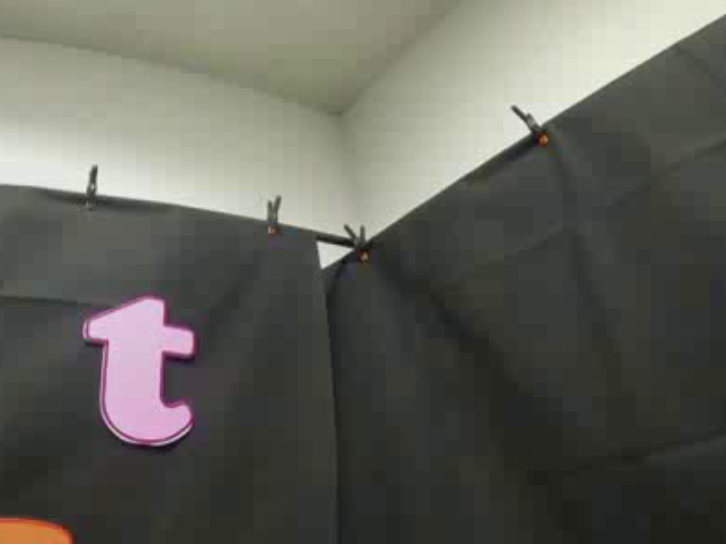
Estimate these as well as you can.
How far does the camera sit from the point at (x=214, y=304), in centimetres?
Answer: 101.9 centimetres from the camera.
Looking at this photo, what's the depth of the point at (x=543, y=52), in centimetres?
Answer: 157.7 centimetres, roughly.
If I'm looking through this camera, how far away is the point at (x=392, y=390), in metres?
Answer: 1.002 metres or so.
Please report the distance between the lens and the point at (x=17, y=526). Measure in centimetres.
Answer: 62.4 centimetres, roughly.
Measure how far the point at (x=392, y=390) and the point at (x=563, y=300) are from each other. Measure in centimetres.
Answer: Around 36.1 centimetres, point to point.
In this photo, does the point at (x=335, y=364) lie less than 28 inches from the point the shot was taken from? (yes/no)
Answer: no
